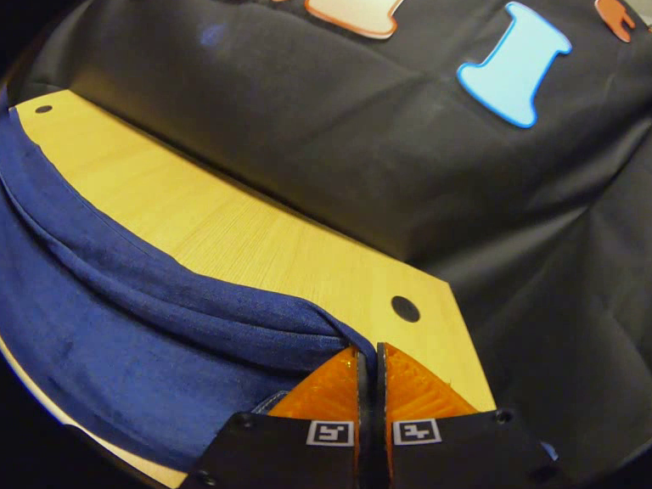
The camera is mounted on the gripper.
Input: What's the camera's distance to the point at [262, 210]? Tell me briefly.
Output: 16.1 in from the camera.
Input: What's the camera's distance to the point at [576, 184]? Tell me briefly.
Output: 14.8 in from the camera.
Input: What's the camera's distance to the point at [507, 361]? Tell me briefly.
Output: 20.7 in from the camera.
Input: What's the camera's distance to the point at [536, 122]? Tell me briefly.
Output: 11.3 in from the camera.
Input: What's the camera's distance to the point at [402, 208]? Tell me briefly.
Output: 16.5 in from the camera.
